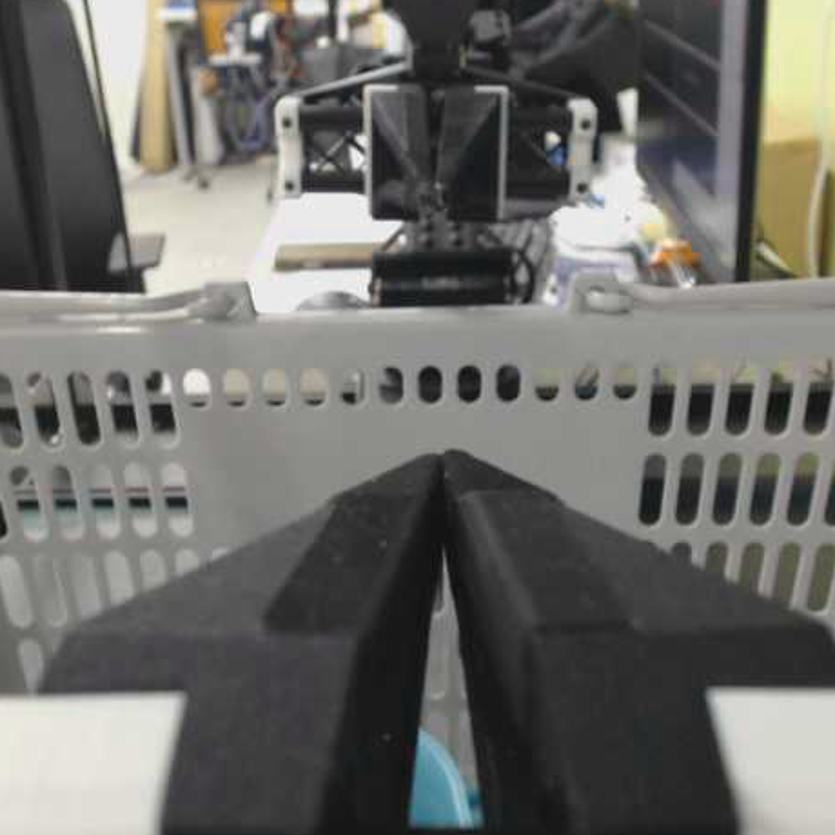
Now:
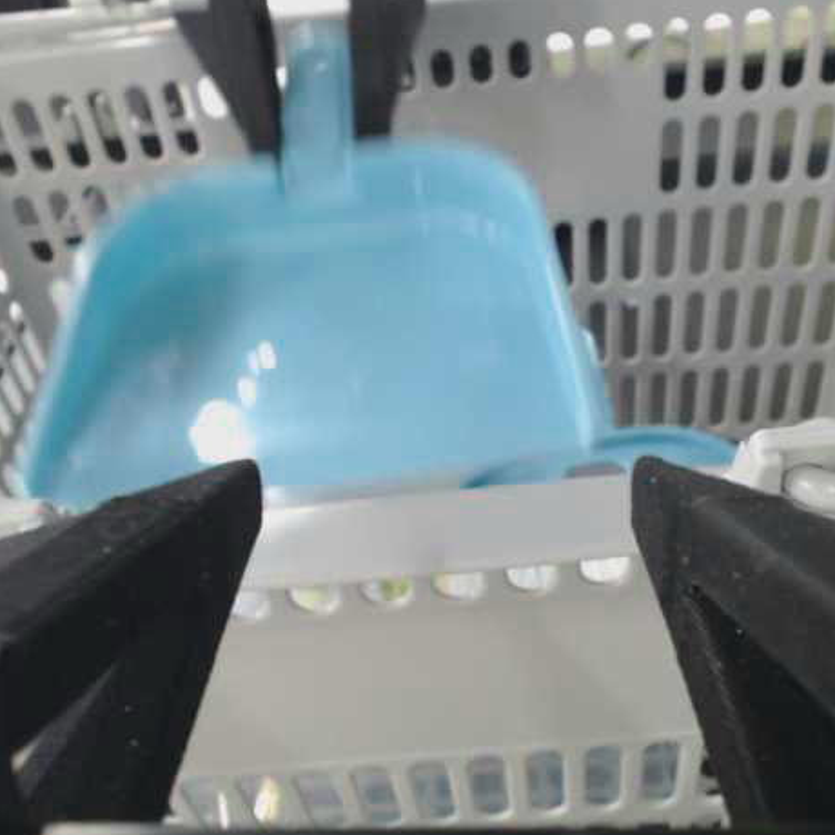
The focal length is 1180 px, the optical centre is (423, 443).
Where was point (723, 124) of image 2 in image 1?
[706, 463]
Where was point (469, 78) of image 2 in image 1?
[456, 397]
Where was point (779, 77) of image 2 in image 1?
[763, 423]
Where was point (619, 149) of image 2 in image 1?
[601, 478]
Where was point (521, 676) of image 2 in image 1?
out of view
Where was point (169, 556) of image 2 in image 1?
on the gripper
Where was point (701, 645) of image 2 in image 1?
on the gripper
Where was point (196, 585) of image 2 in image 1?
on the gripper
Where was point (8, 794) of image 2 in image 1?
on the gripper
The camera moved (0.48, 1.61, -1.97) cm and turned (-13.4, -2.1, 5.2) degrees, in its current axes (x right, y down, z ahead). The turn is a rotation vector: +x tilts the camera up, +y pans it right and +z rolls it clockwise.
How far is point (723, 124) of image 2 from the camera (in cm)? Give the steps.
Same point in image 1: (706, 463)
Lens distortion: small
Without the rotation = (706, 463) rotated by (13.4, 2.1, -5.2) degrees = (748, 153)
Parallax in y = 153 - 124 = 29 px
Pixels from centre = 153 - 443 = -290 px
Depth = (focal length * move down - pixels from centre * move ahead) / parallax = (1180 * 1.61 - (-290) * (-1.97)) / 29 = (1899.8 - 571.3) / 29 = 1328.5 / 29 = 45.8 cm
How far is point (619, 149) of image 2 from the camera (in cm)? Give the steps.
Same point in image 1: (601, 478)
Lens distortion: small
Without the rotation = (601, 478) rotated by (13.4, 2.1, -5.2) degrees = (640, 179)
Parallax in y = 179 - 149 = 30 px
Pixels from centre = 179 - 443 = -264 px
Depth = (focal length * move down - pixels from centre * move ahead) / parallax = (1180 * 1.61 - (-264) * (-1.97)) / 30 = (1899.8 - 520.08) / 30 = 1379.72 / 30 = 46.0 cm
